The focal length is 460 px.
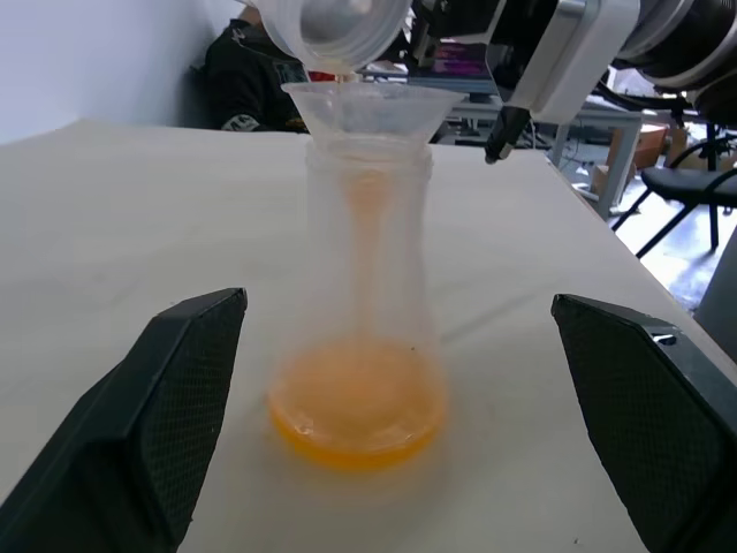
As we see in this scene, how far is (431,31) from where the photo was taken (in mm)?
180

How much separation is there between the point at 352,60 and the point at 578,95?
0.085 meters

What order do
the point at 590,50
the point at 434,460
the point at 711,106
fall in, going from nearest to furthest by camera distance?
the point at 590,50 < the point at 434,460 < the point at 711,106

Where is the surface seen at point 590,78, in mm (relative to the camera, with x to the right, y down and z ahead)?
(73, -66, 148)

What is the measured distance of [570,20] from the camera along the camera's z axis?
0.137 m

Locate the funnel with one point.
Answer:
[365, 106]

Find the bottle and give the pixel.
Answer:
(358,335)

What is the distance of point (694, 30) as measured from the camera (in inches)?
10.03

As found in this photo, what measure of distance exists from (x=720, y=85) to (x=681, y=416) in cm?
31.7

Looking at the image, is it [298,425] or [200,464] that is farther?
[298,425]

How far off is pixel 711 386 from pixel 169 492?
0.077m

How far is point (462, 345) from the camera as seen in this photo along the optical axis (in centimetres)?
26.8

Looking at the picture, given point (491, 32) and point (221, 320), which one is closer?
point (221, 320)

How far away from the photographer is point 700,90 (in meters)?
0.289

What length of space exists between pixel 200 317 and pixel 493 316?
0.249 metres

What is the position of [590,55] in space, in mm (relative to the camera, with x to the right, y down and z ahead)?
(69, -70, 141)

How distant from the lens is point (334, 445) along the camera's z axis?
19.7 centimetres

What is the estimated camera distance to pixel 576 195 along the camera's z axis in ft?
1.785

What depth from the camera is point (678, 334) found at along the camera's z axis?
7.1cm
